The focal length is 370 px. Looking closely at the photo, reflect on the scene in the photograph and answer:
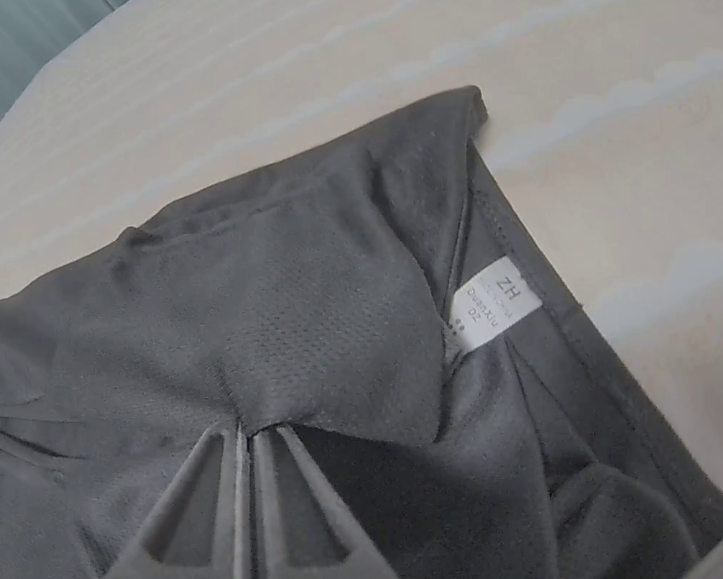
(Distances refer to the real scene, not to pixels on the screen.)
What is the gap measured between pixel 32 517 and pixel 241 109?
252mm

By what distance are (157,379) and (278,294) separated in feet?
0.17

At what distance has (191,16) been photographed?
1.246ft

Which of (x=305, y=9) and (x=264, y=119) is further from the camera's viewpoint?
(x=305, y=9)

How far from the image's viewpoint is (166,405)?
111mm

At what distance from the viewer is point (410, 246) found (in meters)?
0.12

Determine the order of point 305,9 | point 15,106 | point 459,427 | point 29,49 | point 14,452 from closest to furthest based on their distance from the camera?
point 459,427
point 14,452
point 305,9
point 15,106
point 29,49

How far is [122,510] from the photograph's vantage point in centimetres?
10.1

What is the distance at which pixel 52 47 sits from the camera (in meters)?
0.99

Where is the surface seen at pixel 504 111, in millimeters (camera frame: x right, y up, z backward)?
(67, 74, -155)

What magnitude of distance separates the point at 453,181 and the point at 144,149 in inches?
9.13

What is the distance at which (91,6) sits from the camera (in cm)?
92.8

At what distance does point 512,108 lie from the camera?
15.5 cm

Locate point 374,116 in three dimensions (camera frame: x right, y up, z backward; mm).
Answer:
(10, 84, -176)

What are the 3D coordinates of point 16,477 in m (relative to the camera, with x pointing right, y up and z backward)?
(-0.149, -0.098, -0.117)

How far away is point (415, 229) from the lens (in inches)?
4.96

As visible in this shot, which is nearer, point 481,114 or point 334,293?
point 334,293

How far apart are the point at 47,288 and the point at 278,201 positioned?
0.14 metres

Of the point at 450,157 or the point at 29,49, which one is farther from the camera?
the point at 29,49

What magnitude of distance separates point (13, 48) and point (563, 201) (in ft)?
6.54

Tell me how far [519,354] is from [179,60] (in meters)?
0.39

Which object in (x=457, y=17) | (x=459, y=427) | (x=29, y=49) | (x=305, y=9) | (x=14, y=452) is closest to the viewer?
(x=459, y=427)

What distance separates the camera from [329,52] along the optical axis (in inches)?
8.58
